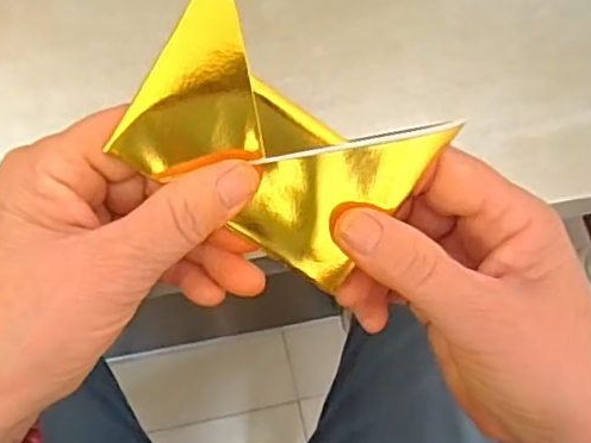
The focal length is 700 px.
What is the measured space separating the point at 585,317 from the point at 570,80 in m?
0.145

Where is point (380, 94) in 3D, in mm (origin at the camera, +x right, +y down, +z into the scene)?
(39, -59, 332)

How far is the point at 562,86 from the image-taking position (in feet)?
1.124

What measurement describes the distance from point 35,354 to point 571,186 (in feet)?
0.787

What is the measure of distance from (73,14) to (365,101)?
0.145 metres

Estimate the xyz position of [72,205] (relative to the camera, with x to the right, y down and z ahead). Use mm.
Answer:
(-75, -5, 228)

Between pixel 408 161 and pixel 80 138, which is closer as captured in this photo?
pixel 80 138

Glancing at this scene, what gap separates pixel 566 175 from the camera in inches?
12.83

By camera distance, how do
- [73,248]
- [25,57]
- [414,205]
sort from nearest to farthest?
[73,248] → [414,205] → [25,57]

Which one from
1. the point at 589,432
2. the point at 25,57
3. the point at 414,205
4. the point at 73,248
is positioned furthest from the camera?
the point at 25,57

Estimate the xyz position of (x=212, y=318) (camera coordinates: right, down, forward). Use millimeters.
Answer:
(-123, 144, 1014)

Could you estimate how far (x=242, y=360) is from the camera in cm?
101.8

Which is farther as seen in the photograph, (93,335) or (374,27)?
(374,27)

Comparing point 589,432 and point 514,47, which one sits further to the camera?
point 514,47

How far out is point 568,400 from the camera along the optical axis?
23.5 cm

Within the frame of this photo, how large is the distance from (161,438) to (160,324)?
165 mm

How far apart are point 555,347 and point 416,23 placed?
17.8cm

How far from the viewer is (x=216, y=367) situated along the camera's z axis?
1.011 metres

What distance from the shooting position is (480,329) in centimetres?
23.1

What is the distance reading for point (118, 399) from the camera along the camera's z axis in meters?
0.487

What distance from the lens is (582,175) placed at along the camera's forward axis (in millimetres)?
327

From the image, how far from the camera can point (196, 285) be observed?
0.857ft

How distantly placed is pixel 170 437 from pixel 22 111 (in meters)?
0.766
